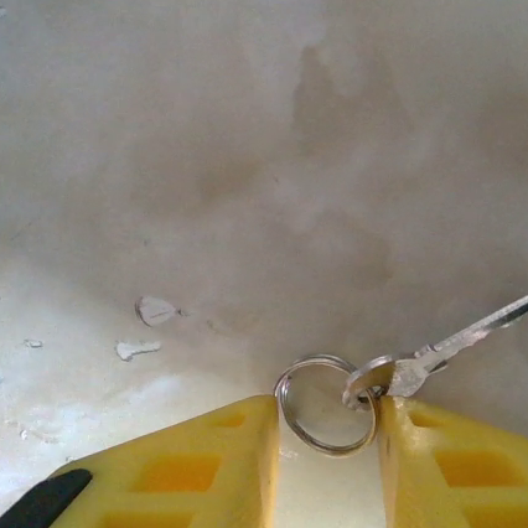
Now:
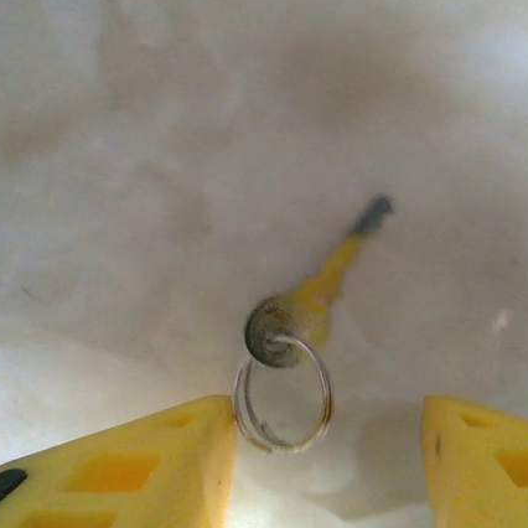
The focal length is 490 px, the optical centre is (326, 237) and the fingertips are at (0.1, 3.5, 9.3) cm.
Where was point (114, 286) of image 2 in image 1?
[293, 325]
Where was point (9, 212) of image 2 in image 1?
[201, 249]
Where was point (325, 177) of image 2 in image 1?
[512, 225]
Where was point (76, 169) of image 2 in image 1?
[266, 210]
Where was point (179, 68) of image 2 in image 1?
[371, 116]
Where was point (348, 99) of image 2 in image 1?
out of view
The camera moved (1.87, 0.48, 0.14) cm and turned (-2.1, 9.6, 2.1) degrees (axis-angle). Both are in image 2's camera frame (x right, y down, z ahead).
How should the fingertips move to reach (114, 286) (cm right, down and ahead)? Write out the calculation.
Same point in image 1: (293, 325)
Lens distortion: small
Corrected for the turn = (293, 325) rotated by (2.1, -9.6, -2.1) degrees = (212, 311)
Shift in x = 212 − 114 = 98 px
Pixels from centre = 212 − 326 = -114 px
Depth = (focal length × move right − pixels from centre × move ahead) / shift = (490 × 1.87 − (-114) × 0.14) / 98 = (916.3 − (-15.96)) / 98 = 932.26 / 98 = 9.5 cm
Right of the camera = (x − centre x) × depth / focal length = (114 − 326) × 9.5 / 490 = -4.1 cm
Down from the camera = (y − centre y) × depth / focal length = (286 − 237) × 9.5 / 490 = 0.9 cm
From the fingertips = (right, down, depth) − fingertips = (-4.1, 0.9, 9.5) − (0.1, 3.5, 9.3) = (-4.2, -2.6, 0.2) cm
Would the fingertips close on that exact spot? no
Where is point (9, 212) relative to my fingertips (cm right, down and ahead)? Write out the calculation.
Same point in image 1: (201, 249)
Lens distortion: small
Corrected for the turn = (201, 249) rotated by (2.1, -9.6, -2.1) degrees = (109, 238)
Shift in x = 109 − 9 = 100 px
Pixels from centre = 109 − 326 = -217 px
Depth = (focal length × move right − pixels from centre × move ahead) / shift = (490 × 1.87 − (-217) × 0.14) / 100 = (916.3 − (-30.38)) / 100 = 946.68 / 100 = 9.5 cm
Right of the camera = (x − centre x) × depth / focal length = (9 − 326) × 9.5 / 490 = -6.1 cm
Down from the camera = (y − centre y) × depth / focal length = (212 − 237) × 9.5 / 490 = -0.5 cm
From the fingertips = (right, down, depth) − fingertips = (-6.1, -0.5, 9.5) − (0.1, 3.5, 9.3) = (-6.2, -4.0, 0.2) cm
Would the fingertips close on that exact spot? no
